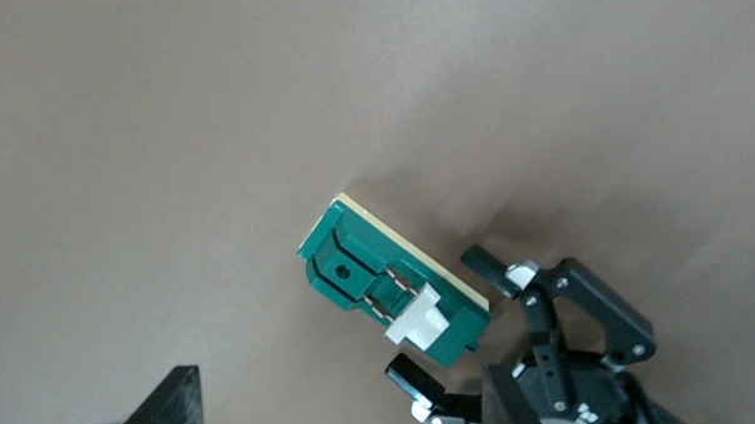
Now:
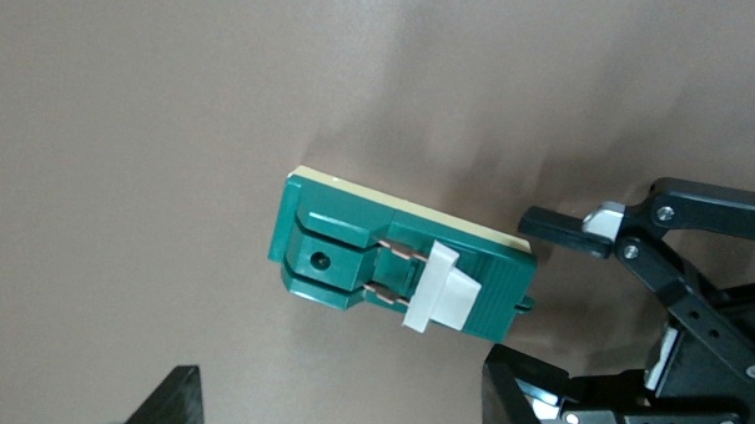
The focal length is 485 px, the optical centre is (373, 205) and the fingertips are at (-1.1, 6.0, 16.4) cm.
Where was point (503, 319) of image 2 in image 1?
[456, 352]
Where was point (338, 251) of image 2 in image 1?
[358, 269]
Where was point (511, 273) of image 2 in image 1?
[470, 321]
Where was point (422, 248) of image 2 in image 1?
[415, 284]
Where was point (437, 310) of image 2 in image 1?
[413, 332]
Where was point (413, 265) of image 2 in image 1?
[405, 294]
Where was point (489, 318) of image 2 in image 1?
[447, 348]
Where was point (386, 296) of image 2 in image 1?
[378, 310]
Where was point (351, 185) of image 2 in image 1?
[376, 220]
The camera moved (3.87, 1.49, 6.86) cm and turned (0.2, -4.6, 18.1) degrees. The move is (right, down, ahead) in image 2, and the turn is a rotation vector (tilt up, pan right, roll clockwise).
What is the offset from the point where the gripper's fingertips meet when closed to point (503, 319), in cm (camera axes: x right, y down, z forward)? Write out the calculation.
In image 1: (456, 352)
Lens distortion: small
Corrected for the turn = (456, 352) rotated by (-0.2, 4.6, -18.1) degrees = (539, 317)
Parallax in x = 539 − 503 = 36 px
Pixels from centre = 539 − 373 = 166 px
Depth = (focal length × move right − pixels from centre × move ahead) ÷ parallax = (485 × 3.87 − 166 × 6.86) ÷ 36 = (1876.95 − 1138.76) ÷ 36 = 738.19 ÷ 36 = 20.5 cm
Right of the camera = (x − centre x) × depth ÷ focal length = (503 − 373) × 20.5 ÷ 485 = 5.5 cm
Down from the camera = (y − centre y) × depth ÷ focal length = (319 − 205) × 20.5 ÷ 485 = 4.8 cm
Offset = (right, down, depth) − fingertips = (5.5, 4.8, 20.5) − (-1.1, 6.0, 16.4) = (6.6, -1.2, 4.1) cm
Is that point where the fingertips would close? no
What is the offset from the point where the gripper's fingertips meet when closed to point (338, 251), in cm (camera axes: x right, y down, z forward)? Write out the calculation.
In image 1: (358, 269)
Lens distortion: small
Corrected for the turn = (358, 269) rotated by (-0.2, 4.6, -18.1) degrees = (417, 266)
Parallax in x = 417 − 338 = 79 px
Pixels from centre = 417 − 373 = 44 px
Depth = (focal length × move right − pixels from centre × move ahead) ÷ parallax = (485 × 3.87 − 44 × 6.86) ÷ 79 = (1876.95 − 301.84) ÷ 79 = 1575.11 ÷ 79 = 19.9 cm
Right of the camera = (x − centre x) × depth ÷ focal length = (338 − 373) × 19.9 ÷ 485 = -1.4 cm
Down from the camera = (y − centre y) × depth ÷ focal length = (251 − 205) × 19.9 ÷ 485 = 1.9 cm
Offset = (right, down, depth) − fingertips = (-1.4, 1.9, 19.9) − (-1.1, 6.0, 16.4) = (-0.3, -4.1, 3.5) cm
Is that point where the fingertips would close? no
